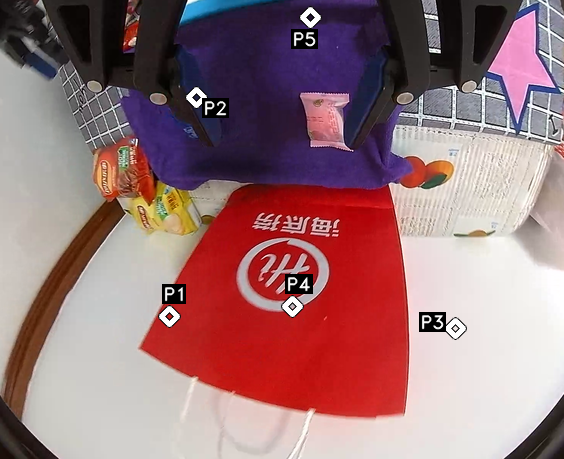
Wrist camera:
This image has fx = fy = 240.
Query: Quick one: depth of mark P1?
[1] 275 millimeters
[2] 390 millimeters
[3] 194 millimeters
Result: [3] 194 millimeters
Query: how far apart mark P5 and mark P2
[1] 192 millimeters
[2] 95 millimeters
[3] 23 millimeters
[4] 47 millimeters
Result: [1] 192 millimeters
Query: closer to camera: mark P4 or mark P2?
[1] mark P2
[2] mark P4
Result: [1] mark P2
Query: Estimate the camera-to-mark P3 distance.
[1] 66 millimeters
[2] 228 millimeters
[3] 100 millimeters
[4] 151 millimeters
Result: [2] 228 millimeters
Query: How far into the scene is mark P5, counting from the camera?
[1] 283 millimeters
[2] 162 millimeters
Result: [2] 162 millimeters
